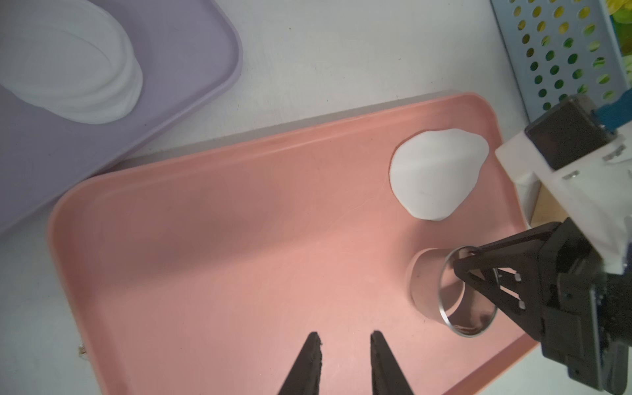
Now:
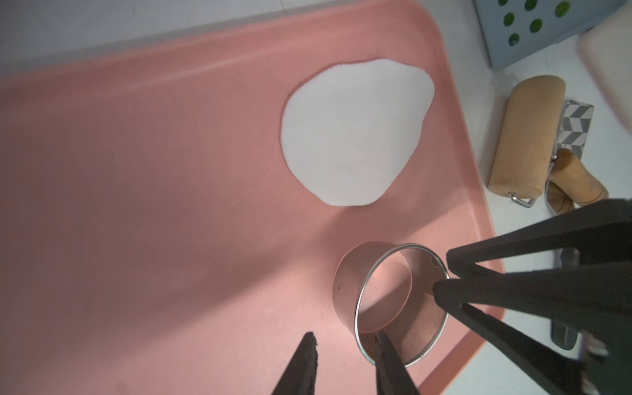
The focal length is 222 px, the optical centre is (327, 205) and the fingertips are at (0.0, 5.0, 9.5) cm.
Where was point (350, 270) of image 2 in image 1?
[425, 264]
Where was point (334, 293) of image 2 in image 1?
[413, 280]
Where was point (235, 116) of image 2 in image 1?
[365, 156]
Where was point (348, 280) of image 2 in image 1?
[426, 270]
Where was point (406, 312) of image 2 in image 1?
[465, 298]
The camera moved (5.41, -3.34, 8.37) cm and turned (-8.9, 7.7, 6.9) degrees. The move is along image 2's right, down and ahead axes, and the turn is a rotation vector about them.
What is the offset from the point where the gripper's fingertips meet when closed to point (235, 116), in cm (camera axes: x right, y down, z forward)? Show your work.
In image 1: (365, 156)
Lens distortion: small
With the camera's turn undone = (365, 156) rotated by (8.9, -7.7, -6.9) degrees = (327, 116)
Parallax in x = 327 − 235 = 92 px
Pixels from centre = 327 − 327 = 0 px
Depth = (focal length × move right − pixels from centre × move ahead) ÷ parallax = (222 × 5.41 − 0 × 8.37) ÷ 92 = (1201.02 − 0) ÷ 92 = 1201.02 ÷ 92 = 13.1 cm
Right of the camera ≈ -5.5 cm
Down from the camera ≈ -4.9 cm
Offset = (right, down, depth) − fingertips = (-5.5, -4.9, 13.1) − (0.0, 5.0, 9.5) = (-5.5, -9.9, 3.6) cm
Would the fingertips close on that exact spot? no
